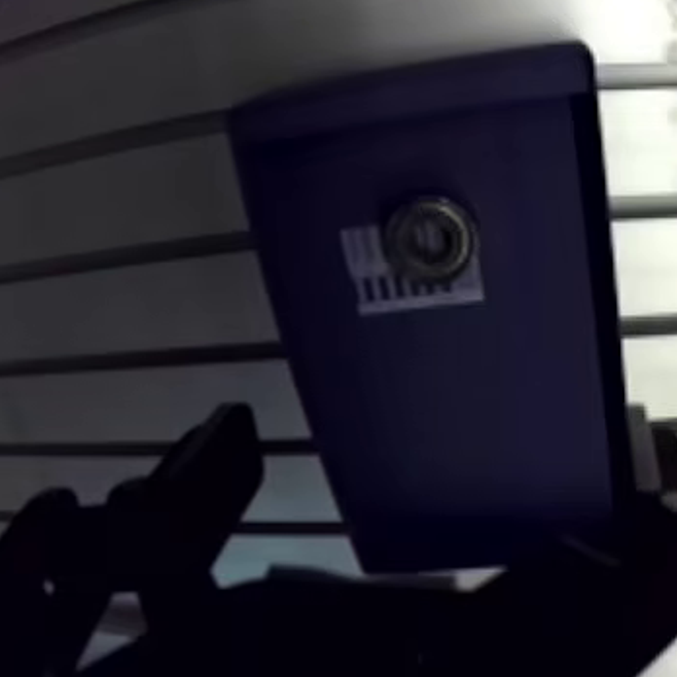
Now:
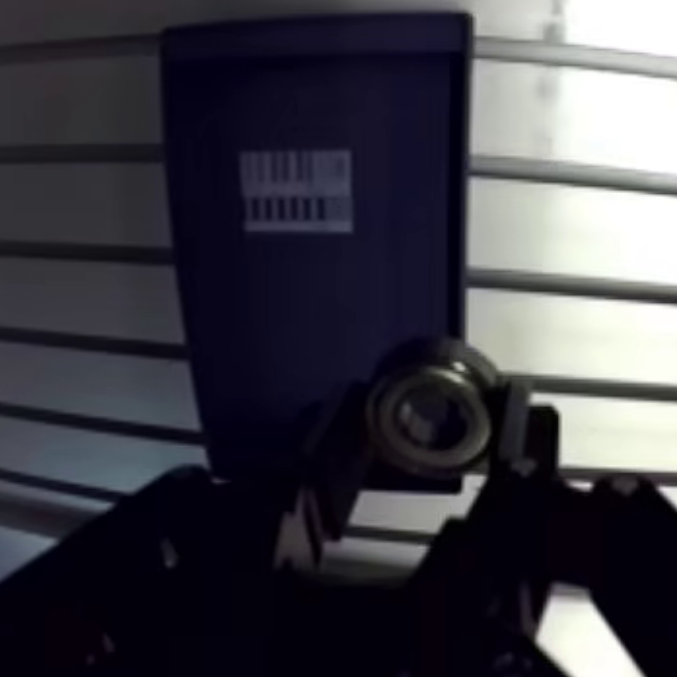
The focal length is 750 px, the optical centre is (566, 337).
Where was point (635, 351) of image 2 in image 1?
out of view
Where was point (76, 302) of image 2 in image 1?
[181, 407]
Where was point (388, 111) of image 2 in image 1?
[506, 164]
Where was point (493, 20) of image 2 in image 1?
[609, 45]
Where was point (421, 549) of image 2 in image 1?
hidden
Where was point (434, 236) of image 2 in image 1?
[576, 291]
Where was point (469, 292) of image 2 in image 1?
[624, 344]
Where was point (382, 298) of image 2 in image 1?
[526, 363]
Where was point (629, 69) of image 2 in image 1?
out of view
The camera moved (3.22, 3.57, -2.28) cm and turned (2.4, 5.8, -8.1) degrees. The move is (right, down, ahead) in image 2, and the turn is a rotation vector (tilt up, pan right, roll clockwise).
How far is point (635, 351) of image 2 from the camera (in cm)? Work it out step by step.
Match in image 1: out of view, so can't triangulate
Estimated depth ≈ 34.4 cm
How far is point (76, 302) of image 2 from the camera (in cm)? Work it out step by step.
Match in image 1: (181, 407)
Lens distortion: too large to triangulate
Estimated depth ≈ 31.9 cm
